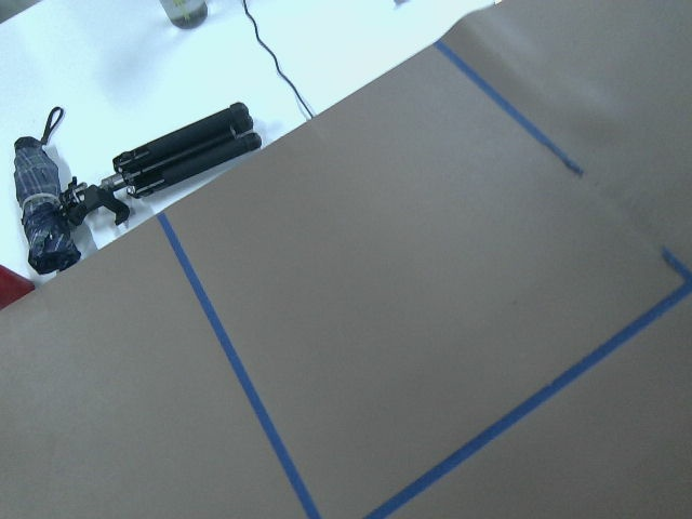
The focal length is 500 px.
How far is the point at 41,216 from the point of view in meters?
0.686

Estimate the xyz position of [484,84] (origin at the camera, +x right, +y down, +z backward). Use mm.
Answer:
(163, -209, -591)

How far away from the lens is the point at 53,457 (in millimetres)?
485

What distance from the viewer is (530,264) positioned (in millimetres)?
495

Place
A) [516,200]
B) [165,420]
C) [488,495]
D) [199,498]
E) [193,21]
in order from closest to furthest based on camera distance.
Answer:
[488,495]
[199,498]
[165,420]
[516,200]
[193,21]

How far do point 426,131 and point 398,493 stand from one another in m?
0.381

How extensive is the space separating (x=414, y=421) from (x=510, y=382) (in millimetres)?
93

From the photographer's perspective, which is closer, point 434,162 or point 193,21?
point 434,162

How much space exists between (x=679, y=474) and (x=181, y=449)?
0.430 m

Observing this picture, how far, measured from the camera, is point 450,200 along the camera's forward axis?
0.536 metres

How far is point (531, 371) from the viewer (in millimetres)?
454

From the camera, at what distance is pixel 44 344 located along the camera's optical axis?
53.7 cm

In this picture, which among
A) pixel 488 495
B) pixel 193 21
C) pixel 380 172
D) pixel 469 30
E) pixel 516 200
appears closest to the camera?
pixel 488 495

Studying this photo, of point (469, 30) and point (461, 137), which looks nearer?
point (461, 137)

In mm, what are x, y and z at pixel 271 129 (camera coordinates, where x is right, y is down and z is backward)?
(-110, -197, -745)

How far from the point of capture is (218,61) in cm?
81.5

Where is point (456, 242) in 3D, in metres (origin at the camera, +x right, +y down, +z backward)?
(0.113, -0.020, -0.515)

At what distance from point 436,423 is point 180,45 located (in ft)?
2.412

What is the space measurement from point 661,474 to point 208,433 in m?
0.392

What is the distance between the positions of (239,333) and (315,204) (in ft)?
0.532

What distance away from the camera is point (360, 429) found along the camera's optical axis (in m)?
0.455

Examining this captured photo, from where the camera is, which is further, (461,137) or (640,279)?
(461,137)

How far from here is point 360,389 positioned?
0.469m
